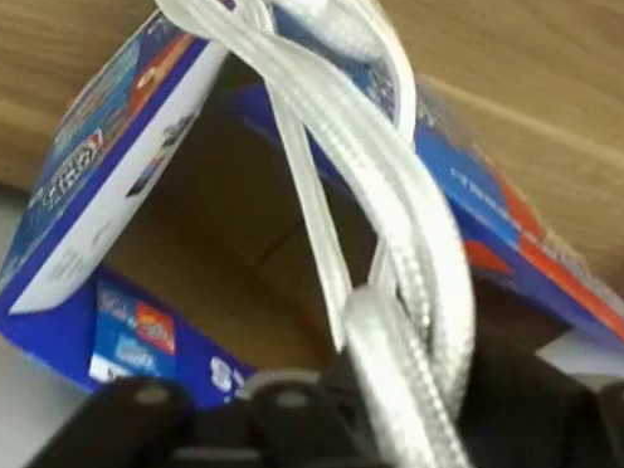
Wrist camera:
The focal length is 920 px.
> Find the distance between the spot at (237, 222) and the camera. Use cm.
60.1
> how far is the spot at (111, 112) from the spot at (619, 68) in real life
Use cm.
35.3
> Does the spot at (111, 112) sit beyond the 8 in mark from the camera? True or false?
True
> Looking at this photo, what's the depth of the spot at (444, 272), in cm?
15.5
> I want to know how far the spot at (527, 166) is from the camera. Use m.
0.610
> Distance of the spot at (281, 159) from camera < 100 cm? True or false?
True
